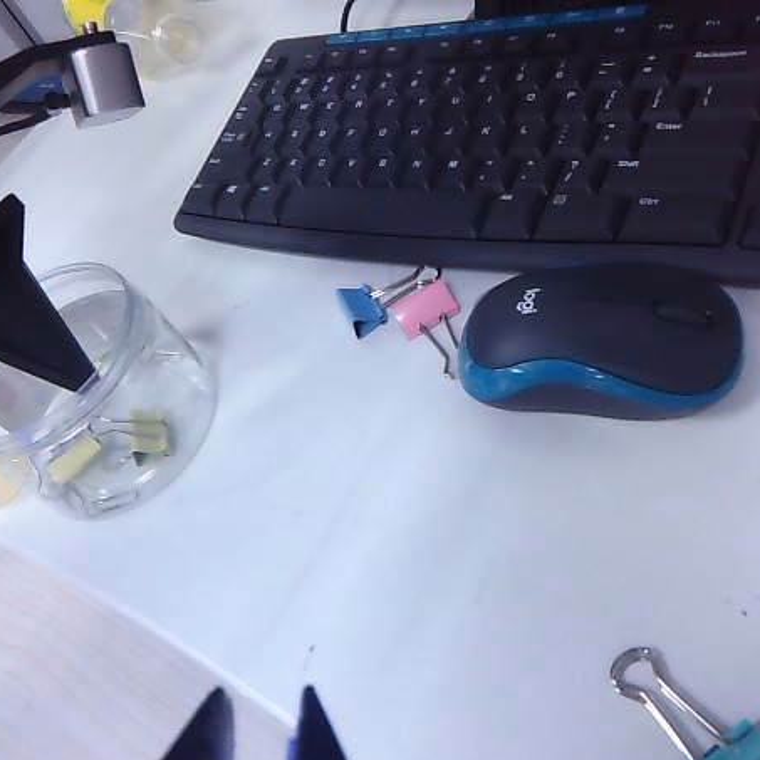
To group a napkin with the mouse, which side of the photo, left or right, should it be placed on?
Right
Say someone nudges the keyboard @ (532, 126) straight away from the middle of the picture. Would it slide left or right?
Right
Which direction, left or right, would you tug the mouse to get it farther from the middle of the image?
Right
